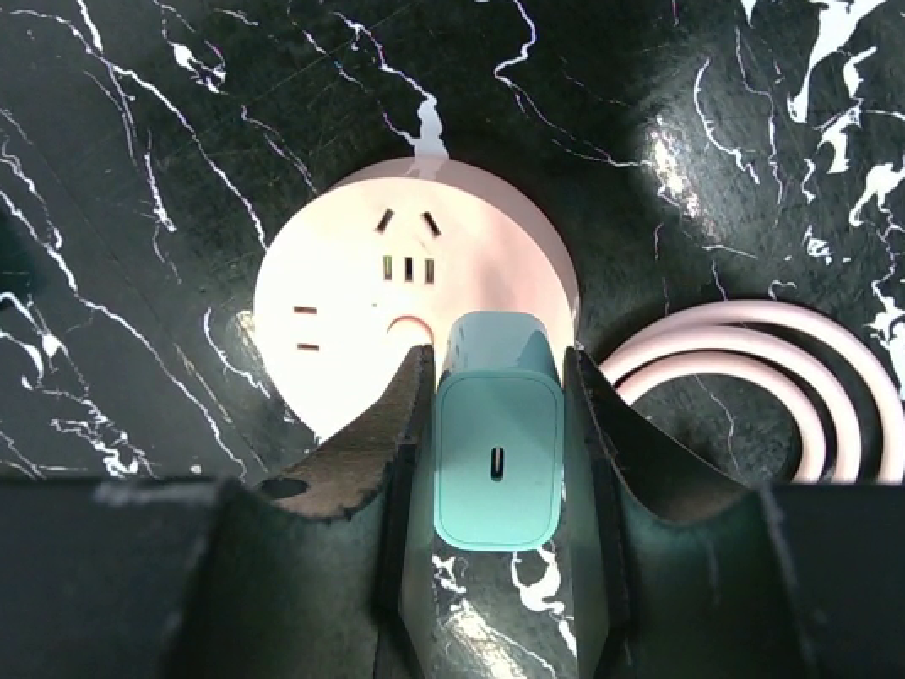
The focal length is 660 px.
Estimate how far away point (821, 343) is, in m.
0.22
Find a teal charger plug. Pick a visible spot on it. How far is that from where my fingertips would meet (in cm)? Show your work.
Where the fingertips would meet: pixel (505, 367), depth: about 14.9 cm
Teal charger plug: pixel (497, 421), depth: about 13.3 cm
Forward = object depth - fingertip depth = 13.3 - 14.9 = -1.6 cm
Right of the fingertips: about -0.1 cm
Down from the fingertips: about 0.9 cm
Straight-line distance = sqrt(forward^2 + right^2 + down^2) = sqrt((-1.6)^2 + (-0.1)^2 + 0.9^2) = 1.8 cm
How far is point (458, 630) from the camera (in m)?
0.28
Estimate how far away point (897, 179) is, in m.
0.20
